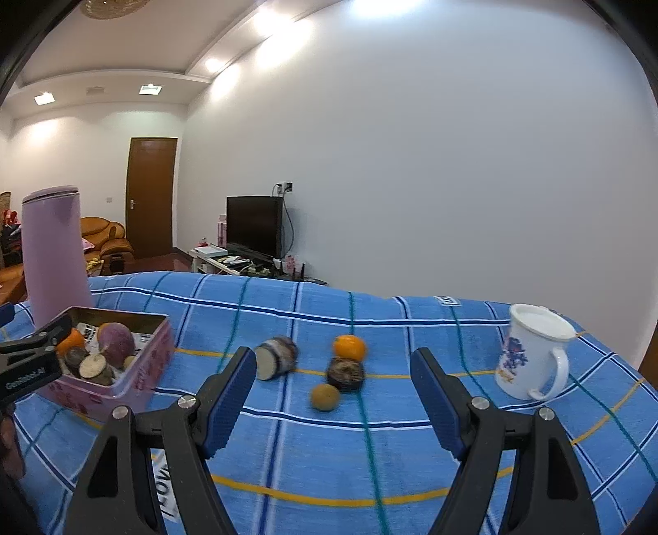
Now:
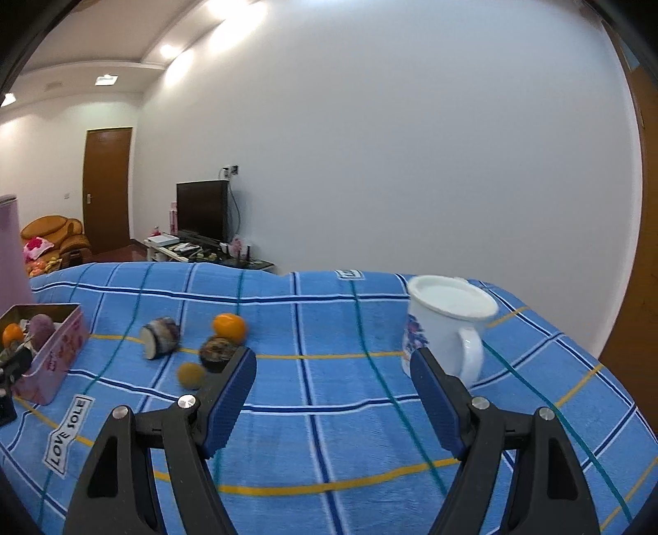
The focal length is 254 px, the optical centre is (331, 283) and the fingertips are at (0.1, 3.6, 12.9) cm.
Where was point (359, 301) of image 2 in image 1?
[460, 325]
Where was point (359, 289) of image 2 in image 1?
[458, 314]
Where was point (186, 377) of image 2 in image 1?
[322, 399]
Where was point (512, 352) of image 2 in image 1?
[577, 369]
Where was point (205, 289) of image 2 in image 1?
[316, 310]
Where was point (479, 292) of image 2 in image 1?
[559, 319]
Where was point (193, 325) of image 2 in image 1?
[306, 345]
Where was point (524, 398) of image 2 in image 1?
[588, 407]
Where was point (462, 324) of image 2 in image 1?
[555, 344]
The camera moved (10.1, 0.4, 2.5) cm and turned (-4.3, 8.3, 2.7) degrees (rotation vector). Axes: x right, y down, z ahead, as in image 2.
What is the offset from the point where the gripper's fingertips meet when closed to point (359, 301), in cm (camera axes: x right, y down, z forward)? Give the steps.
In image 1: (460, 325)
Lens distortion: too large to triangulate
Estimated depth: about 33.0 cm
Right of the camera = (x - centre x) * depth / focal length = (359 - 331) * 33.0 / 254 = 3.6 cm
Down from the camera = (y - centre y) * depth / focal length = (301 - 283) * 33.0 / 254 = 2.3 cm
From the fingertips = (right, down, depth) - fingertips = (3.6, 2.3, 33.0) - (0.1, 3.6, 12.9) = (3.5, -1.3, 20.1) cm
Between the fingers? no
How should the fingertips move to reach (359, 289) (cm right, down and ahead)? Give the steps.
In image 1: (458, 314)
Lens distortion: too large to triangulate
Estimated depth: about 34.1 cm
Right of the camera = (x - centre x) * depth / focal length = (359 - 331) * 34.1 / 254 = 3.8 cm
Down from the camera = (y - centre y) * depth / focal length = (289 - 283) * 34.1 / 254 = 0.8 cm
From the fingertips = (right, down, depth) - fingertips = (3.8, 0.8, 34.1) - (0.1, 3.6, 12.9) = (3.7, -2.8, 21.2) cm
Between the fingers? no
